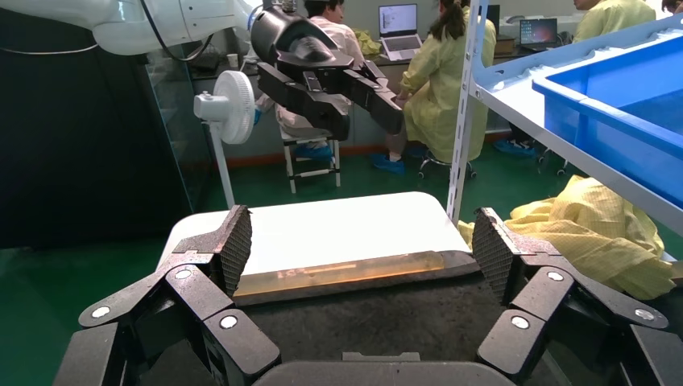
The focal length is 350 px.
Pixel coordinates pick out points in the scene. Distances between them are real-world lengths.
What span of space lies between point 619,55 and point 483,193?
199.9 centimetres

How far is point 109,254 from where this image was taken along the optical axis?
1928 mm

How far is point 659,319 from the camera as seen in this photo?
0.285 feet

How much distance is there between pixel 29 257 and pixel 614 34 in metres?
2.648

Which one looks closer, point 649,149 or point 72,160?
point 649,149

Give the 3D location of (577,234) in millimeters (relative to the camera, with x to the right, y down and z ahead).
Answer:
(415, 66, 617)

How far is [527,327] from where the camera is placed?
3.21 inches

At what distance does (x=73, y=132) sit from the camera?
1581mm

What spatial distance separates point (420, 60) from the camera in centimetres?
177.2

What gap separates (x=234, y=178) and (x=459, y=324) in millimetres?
2352

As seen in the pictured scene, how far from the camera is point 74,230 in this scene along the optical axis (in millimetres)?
1861

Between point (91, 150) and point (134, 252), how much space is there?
60.4 cm

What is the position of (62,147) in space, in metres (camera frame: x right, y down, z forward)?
(-1.302, -0.229, 1.610)

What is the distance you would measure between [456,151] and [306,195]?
176.2 centimetres

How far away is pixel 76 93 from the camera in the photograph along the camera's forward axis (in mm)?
1495

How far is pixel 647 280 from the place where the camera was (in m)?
0.569

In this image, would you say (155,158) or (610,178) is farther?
(155,158)

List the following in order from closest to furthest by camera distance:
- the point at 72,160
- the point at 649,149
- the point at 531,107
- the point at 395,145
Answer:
1. the point at 649,149
2. the point at 531,107
3. the point at 72,160
4. the point at 395,145

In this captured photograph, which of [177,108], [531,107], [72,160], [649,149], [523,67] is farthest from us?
[177,108]

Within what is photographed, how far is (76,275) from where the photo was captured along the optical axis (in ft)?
5.904

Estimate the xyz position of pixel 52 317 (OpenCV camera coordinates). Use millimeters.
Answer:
(-1323, 549, 1582)

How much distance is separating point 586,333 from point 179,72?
2385 millimetres

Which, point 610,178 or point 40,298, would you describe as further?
point 40,298
